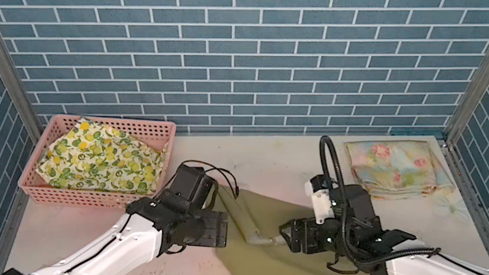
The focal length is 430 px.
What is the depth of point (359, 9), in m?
0.990
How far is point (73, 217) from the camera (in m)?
1.058
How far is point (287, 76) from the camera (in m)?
1.123
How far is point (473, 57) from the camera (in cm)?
108.1
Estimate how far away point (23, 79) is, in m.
1.123
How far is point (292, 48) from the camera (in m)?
1.060
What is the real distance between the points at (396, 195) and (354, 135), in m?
0.233
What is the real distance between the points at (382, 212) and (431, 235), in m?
0.122
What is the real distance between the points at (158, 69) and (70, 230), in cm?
45.9
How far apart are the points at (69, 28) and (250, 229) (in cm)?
63.2
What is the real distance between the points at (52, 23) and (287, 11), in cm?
54.5
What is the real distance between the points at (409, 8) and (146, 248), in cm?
81.2
